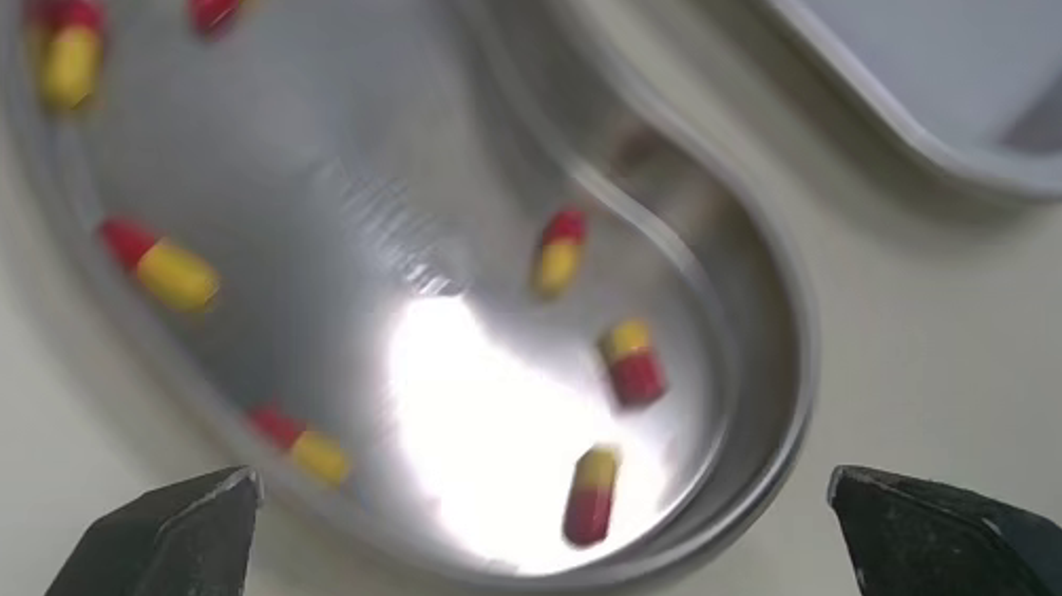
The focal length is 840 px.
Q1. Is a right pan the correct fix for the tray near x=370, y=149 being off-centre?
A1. no

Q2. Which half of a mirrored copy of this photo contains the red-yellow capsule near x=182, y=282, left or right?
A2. right

